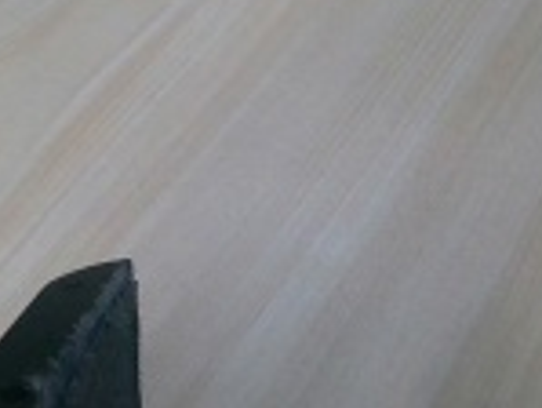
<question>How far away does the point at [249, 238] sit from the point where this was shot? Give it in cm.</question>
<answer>18.5</answer>
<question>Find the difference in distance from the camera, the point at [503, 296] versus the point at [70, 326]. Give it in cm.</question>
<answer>8.7</answer>
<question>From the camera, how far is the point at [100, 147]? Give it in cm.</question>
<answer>20.7</answer>
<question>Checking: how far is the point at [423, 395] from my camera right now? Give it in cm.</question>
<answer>15.6</answer>
